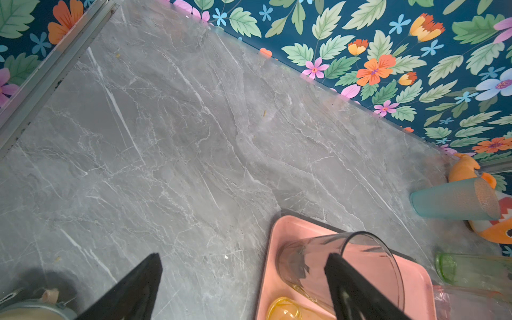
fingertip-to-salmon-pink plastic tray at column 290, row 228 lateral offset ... 7 cm to the right
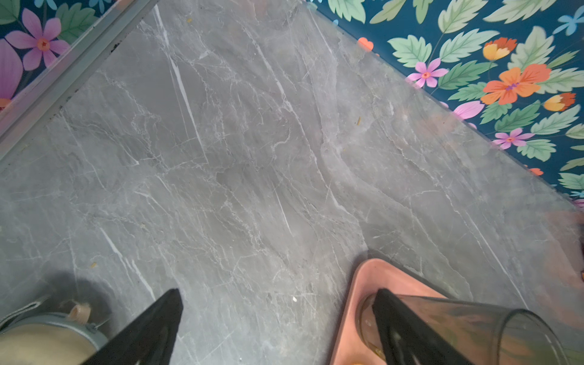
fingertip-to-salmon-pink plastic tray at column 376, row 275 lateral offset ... 12 cm to the right
